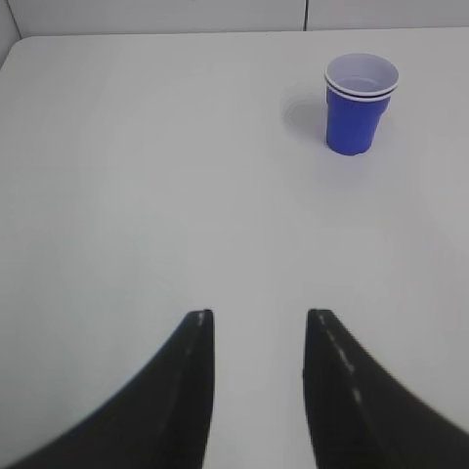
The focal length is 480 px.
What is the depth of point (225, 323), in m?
0.391
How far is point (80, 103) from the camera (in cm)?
58.3
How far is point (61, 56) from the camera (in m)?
0.649
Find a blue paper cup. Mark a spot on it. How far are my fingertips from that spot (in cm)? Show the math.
Where the fingertips would meet: at (259, 345), depth: about 12.0 cm
Blue paper cup: at (362, 80), depth: about 51.3 cm
Forward = object depth - fingertip depth = 51.3 - 12.0 = 39.3 cm
Right of the fingertips: about 11.6 cm
Down from the fingertips: about -17.8 cm
Total distance = sqrt(forward^2 + right^2 + down^2) = sqrt(39.3^2 + 11.6^2 + (-17.8)^2) = 44.7 cm
